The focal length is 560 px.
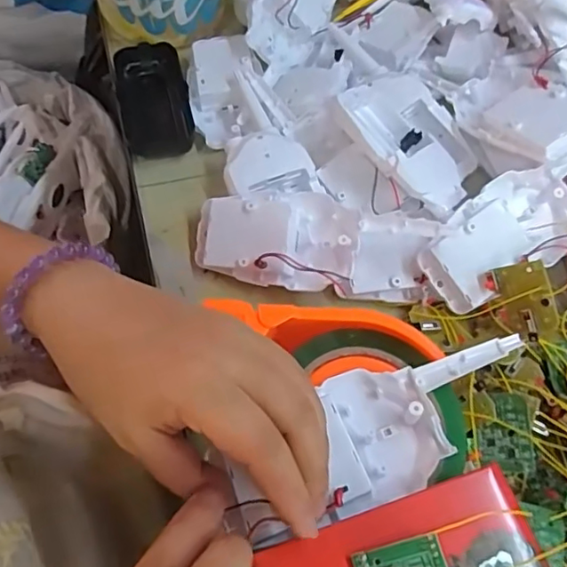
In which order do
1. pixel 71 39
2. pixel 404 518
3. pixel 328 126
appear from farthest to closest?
pixel 71 39 → pixel 328 126 → pixel 404 518

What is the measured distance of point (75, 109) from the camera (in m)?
0.623

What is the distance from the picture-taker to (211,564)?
198 mm

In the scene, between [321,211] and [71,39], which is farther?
[71,39]

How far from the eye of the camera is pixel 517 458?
0.320m

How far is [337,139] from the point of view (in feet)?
1.374

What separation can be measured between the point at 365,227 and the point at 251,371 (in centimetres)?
15.9

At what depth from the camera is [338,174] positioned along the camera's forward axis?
0.401 meters

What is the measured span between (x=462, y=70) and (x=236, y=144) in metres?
0.202

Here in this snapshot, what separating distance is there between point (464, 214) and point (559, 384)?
11.8 centimetres

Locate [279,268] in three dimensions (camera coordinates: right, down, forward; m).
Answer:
(-0.003, -0.012, 0.361)

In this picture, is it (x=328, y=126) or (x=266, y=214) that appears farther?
(x=328, y=126)

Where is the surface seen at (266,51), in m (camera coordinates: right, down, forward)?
(-0.014, -0.190, 0.440)

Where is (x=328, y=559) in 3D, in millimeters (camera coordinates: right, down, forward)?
(18, 107, 232)

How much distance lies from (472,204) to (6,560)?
32.6 cm

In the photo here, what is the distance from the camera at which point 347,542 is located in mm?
235

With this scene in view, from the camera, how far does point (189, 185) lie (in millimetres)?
422

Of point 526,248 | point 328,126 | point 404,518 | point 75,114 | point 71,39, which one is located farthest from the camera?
point 71,39

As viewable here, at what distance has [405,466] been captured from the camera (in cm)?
27.8

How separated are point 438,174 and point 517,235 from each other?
0.214 feet

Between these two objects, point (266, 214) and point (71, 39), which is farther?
point (71, 39)

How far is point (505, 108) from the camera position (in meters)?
0.393

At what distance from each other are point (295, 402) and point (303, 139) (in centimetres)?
25.2
